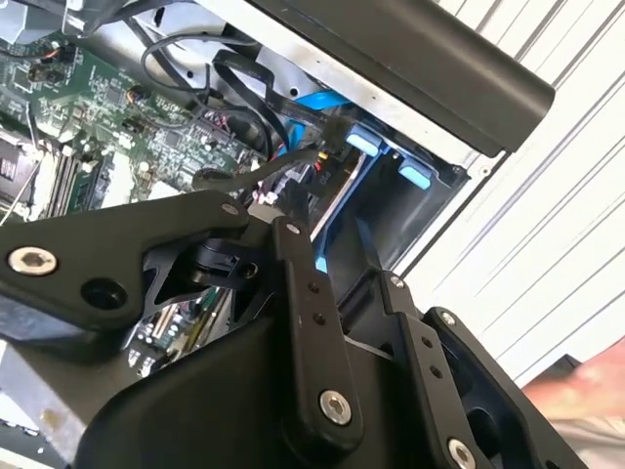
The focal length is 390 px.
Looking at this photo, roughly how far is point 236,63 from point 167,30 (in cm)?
7.1

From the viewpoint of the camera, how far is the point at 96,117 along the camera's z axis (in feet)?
1.123

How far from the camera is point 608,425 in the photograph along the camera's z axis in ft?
2.174

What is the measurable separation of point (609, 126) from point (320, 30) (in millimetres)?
284

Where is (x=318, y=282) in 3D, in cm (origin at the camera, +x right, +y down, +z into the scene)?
(0.2, 1.2, 9.5)

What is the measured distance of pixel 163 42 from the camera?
0.231m

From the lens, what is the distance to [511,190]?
0.346m

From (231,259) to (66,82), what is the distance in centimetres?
32.2

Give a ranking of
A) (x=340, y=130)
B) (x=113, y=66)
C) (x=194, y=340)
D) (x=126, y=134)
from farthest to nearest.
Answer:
(x=194, y=340) → (x=126, y=134) → (x=113, y=66) → (x=340, y=130)

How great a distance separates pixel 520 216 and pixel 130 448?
37.6 cm

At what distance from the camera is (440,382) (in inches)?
3.22

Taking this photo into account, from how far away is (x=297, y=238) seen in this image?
115 mm

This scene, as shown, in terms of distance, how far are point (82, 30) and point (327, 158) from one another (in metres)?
0.132

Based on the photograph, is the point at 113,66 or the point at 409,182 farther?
the point at 113,66

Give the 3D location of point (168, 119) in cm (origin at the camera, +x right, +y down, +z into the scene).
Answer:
(-12.4, -9.8, 33.6)

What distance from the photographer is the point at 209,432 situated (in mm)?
60

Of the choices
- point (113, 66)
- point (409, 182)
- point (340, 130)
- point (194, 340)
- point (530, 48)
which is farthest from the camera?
point (194, 340)

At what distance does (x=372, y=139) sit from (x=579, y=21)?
0.727 ft

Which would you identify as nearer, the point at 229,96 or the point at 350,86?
the point at 350,86

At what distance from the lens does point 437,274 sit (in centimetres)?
39.5

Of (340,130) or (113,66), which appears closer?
(340,130)

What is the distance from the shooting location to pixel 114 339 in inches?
2.59

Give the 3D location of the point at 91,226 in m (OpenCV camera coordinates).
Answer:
(-0.045, -0.001, 0.079)
